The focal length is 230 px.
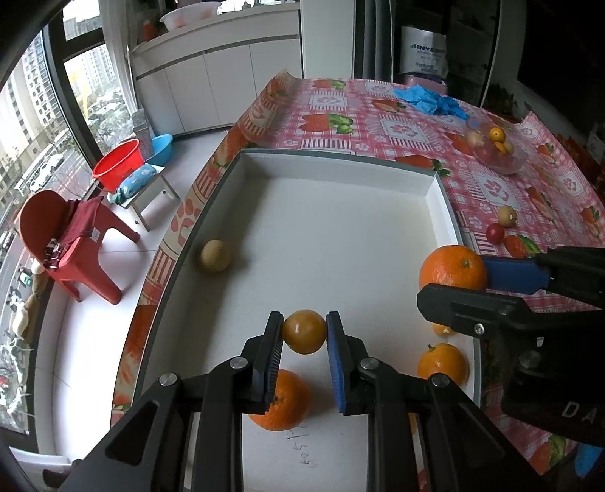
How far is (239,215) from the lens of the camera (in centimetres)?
21.6

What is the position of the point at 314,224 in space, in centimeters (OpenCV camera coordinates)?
(0.8, -3.1, 20.9)

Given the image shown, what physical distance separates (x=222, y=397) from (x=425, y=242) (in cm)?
20.2

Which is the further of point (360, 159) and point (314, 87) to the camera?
point (314, 87)

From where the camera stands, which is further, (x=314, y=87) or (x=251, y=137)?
(x=314, y=87)

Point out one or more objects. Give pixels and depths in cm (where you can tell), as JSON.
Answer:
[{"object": "white tray", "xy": [340, 167], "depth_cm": 22.5}, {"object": "small yellow-orange fruit", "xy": [304, 332], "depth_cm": 11.0}, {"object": "red chair", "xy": [78, 256]}, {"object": "pale round fruit", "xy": [216, 255], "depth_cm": 16.7}]

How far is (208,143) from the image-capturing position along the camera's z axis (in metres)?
1.374

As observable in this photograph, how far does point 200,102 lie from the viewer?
1190 millimetres

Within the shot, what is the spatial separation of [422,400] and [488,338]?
35 millimetres

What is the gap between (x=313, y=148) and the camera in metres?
0.288

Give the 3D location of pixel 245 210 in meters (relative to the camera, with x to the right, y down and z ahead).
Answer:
(-0.058, -0.047, 0.219)

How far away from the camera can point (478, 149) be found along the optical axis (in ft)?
0.858

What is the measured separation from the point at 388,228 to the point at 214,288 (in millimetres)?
161

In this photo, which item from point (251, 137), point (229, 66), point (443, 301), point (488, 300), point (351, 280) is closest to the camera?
point (488, 300)

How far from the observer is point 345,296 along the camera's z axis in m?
0.171

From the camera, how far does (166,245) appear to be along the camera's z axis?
164 mm

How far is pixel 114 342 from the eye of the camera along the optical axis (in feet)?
2.212

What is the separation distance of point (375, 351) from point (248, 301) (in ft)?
0.324
